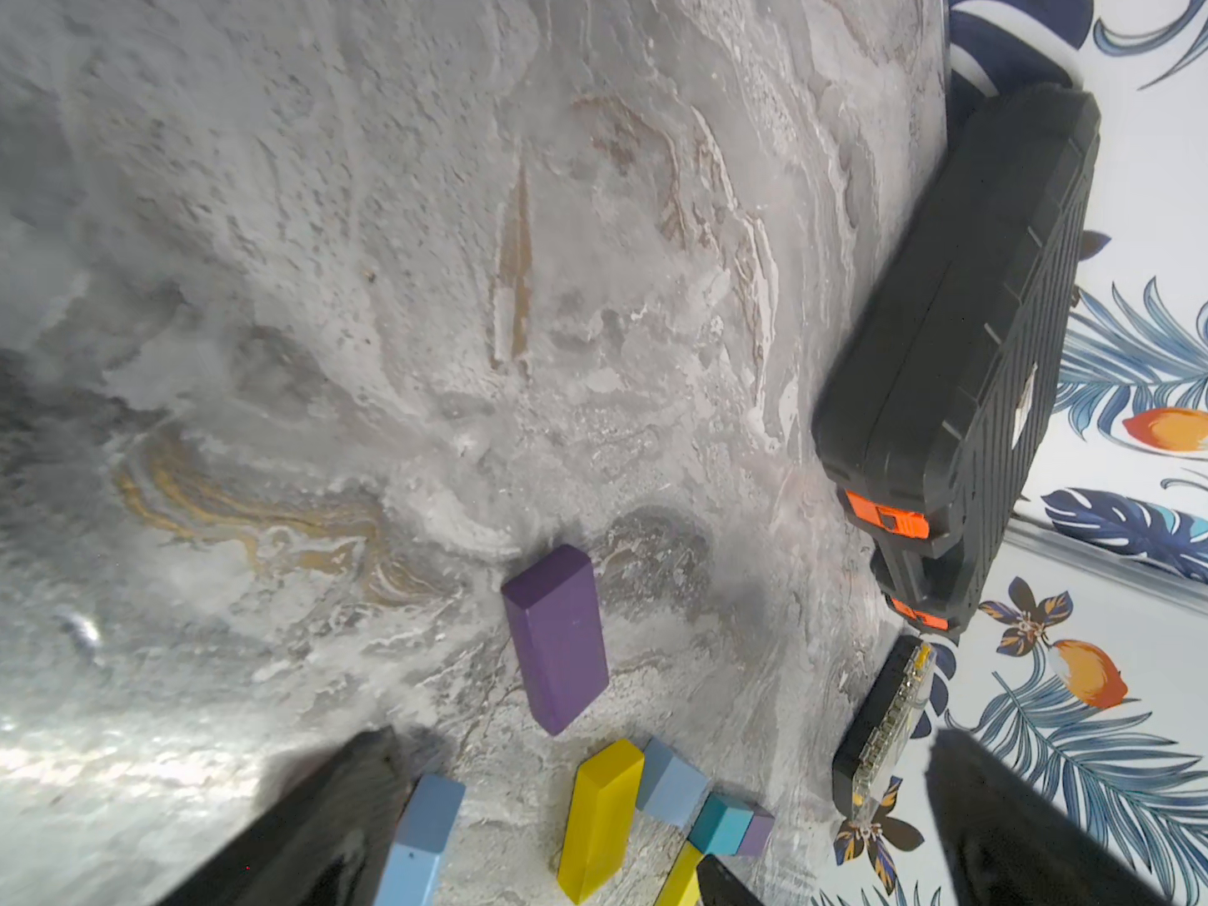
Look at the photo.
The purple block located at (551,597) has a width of 32 millimetres.
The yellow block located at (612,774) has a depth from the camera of 245 millimetres.
